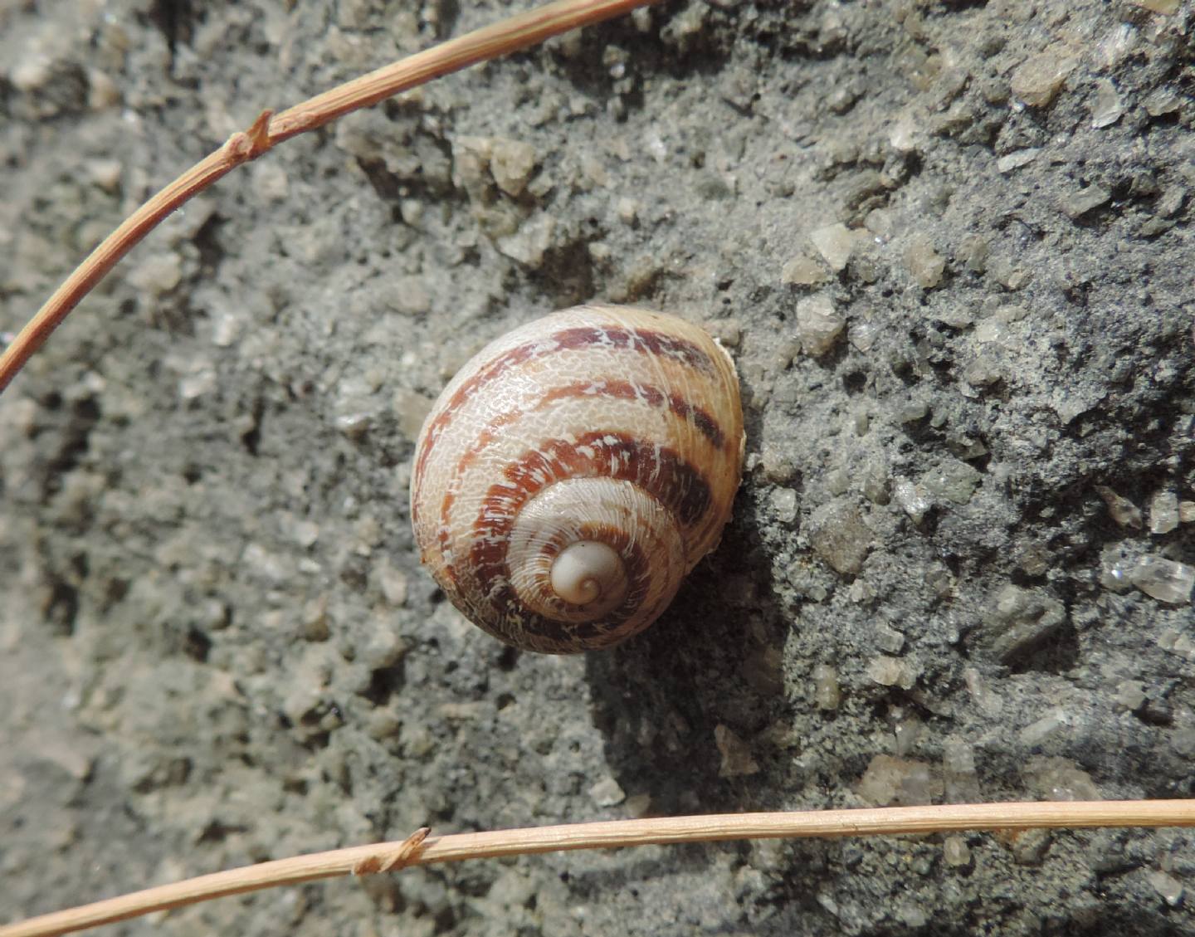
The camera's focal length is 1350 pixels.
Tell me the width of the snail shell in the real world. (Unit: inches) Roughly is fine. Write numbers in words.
one inch
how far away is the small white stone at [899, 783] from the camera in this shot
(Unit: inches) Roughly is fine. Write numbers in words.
four inches
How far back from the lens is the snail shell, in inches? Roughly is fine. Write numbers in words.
four inches
